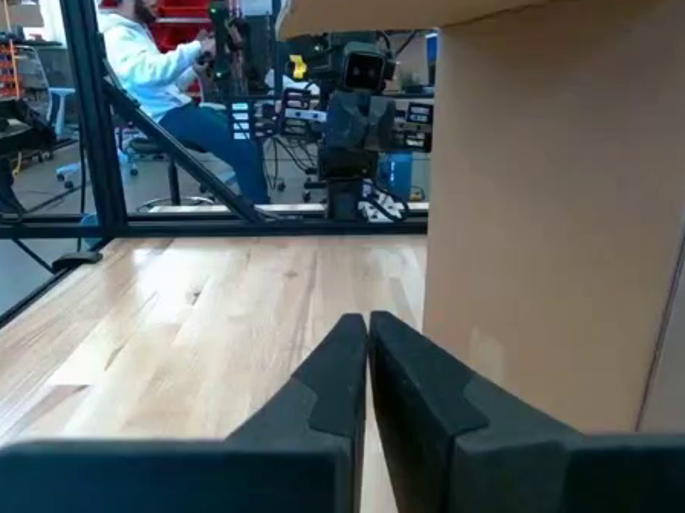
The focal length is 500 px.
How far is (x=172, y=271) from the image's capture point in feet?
2.107

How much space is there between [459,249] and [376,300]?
0.223m

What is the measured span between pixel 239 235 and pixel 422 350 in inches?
28.16

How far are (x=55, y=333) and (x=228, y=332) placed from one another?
173mm

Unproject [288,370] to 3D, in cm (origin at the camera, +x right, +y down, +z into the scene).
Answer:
(-4.6, 9.6, 41.8)

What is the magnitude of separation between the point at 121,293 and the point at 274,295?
0.596 feet

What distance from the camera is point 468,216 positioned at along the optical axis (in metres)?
0.322

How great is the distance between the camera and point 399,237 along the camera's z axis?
2.535 feet

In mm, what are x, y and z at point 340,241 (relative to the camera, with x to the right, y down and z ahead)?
(-4, -22, 748)

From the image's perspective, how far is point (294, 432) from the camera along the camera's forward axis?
0.057 m

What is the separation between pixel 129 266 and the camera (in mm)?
656

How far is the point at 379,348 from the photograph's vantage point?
89 millimetres

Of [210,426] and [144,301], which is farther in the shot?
[144,301]

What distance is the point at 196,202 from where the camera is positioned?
0.873m

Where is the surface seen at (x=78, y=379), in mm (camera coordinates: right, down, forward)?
(-220, 102, 403)

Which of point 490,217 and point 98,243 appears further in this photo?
point 98,243

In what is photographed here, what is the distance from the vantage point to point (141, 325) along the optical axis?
49.2cm

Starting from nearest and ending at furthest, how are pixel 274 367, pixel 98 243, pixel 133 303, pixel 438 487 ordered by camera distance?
pixel 438 487 → pixel 274 367 → pixel 133 303 → pixel 98 243

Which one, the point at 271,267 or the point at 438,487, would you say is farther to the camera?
the point at 271,267

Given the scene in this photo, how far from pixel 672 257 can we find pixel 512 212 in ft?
0.347

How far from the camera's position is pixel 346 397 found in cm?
6.7

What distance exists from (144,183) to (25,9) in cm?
261.4

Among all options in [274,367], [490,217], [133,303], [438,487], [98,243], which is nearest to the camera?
[438,487]
